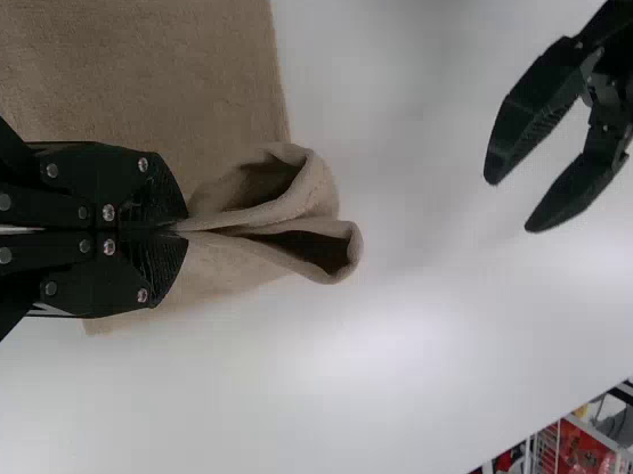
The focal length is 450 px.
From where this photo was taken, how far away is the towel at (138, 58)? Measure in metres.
approximately 0.294 m
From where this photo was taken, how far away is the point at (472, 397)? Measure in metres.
approximately 0.540 m
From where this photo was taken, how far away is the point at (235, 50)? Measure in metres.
approximately 0.320 m
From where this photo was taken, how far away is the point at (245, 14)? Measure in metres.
approximately 0.318 m
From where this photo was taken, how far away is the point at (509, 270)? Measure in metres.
approximately 0.517 m
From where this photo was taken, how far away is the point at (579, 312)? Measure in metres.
approximately 0.601 m
